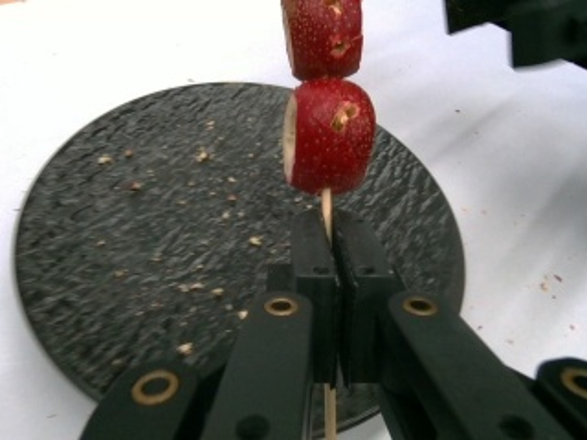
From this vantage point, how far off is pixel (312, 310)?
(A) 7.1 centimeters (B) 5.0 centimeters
A
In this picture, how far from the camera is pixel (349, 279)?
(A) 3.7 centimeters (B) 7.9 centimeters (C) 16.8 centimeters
B
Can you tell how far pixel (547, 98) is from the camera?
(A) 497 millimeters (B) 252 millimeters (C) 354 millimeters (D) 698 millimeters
C
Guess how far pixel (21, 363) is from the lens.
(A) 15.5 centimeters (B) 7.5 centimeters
A
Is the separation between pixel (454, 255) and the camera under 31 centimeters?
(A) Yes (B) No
A
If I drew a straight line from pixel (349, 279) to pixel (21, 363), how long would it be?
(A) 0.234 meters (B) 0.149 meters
B
